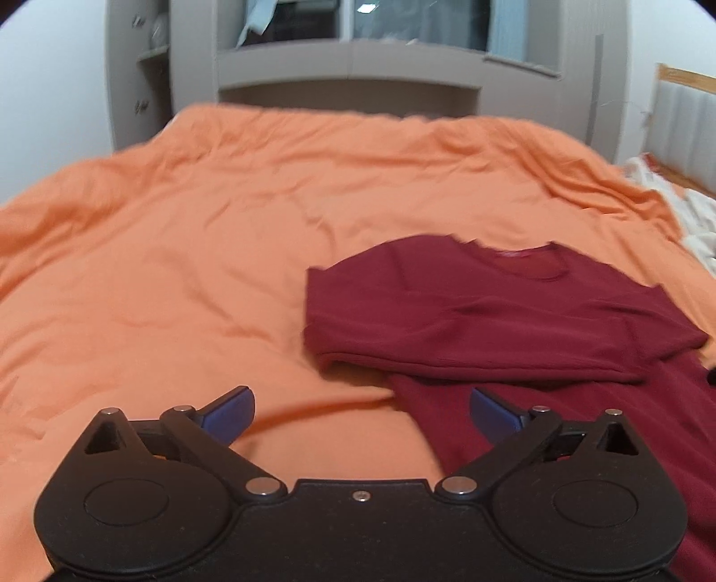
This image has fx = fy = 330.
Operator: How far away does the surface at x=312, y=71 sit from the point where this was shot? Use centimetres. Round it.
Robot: 132 cm.
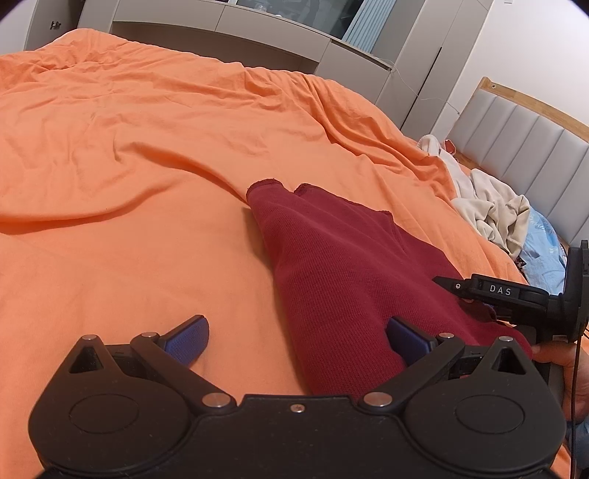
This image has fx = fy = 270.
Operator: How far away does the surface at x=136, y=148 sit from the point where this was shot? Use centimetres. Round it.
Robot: 29 cm.
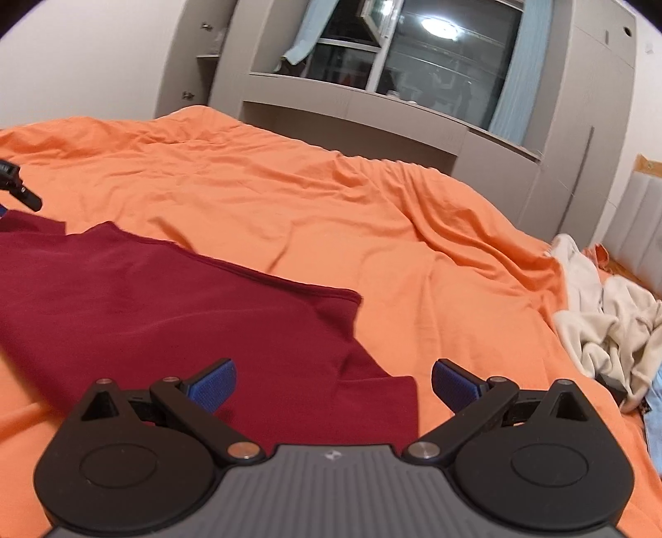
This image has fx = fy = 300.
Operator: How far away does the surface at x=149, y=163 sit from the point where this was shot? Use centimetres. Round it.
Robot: 70 cm.
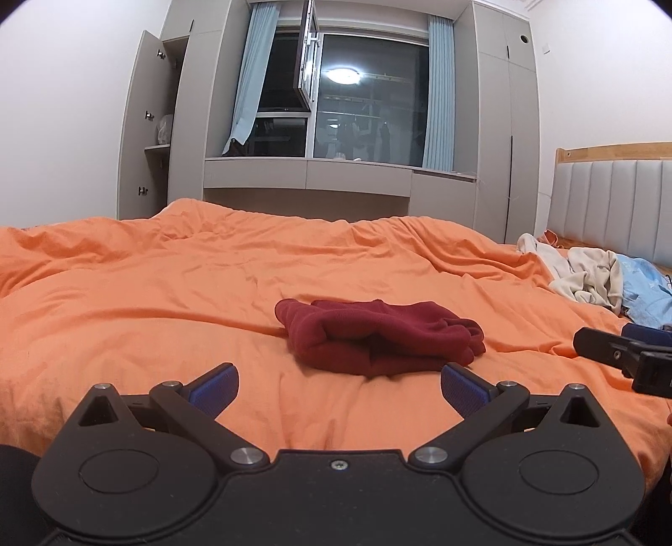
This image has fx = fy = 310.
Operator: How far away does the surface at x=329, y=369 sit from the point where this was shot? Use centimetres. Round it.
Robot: 27 cm.
